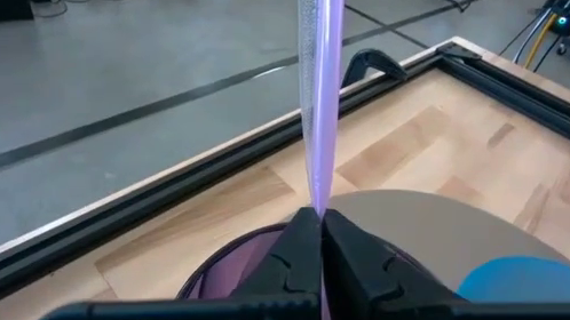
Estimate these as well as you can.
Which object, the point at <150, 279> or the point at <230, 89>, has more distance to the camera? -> The point at <230, 89>
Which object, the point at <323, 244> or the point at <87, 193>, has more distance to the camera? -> The point at <87, 193>
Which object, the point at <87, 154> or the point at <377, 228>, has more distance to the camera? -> The point at <87, 154>
